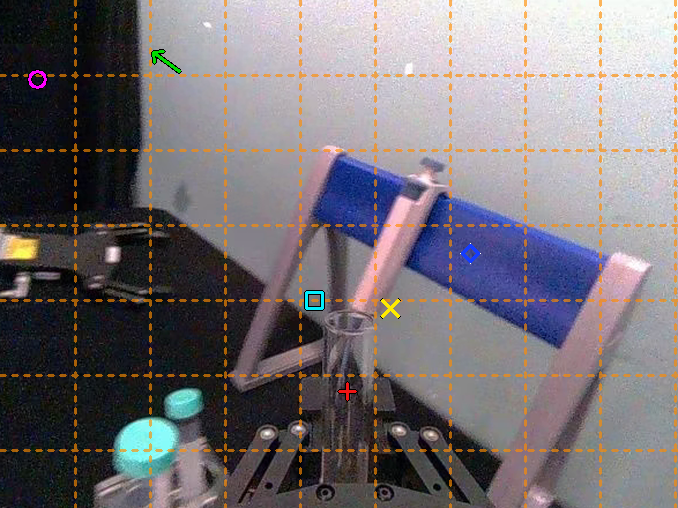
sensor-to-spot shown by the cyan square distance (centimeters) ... 67.2
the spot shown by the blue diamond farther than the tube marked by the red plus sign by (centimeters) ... 21.4
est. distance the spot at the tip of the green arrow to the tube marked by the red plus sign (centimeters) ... 96.4
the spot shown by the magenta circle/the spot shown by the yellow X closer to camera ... spot shown by the yellow X
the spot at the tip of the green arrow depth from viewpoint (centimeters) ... 90.0
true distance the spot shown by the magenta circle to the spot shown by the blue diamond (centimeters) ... 91.3
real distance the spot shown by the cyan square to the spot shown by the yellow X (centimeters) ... 14.3
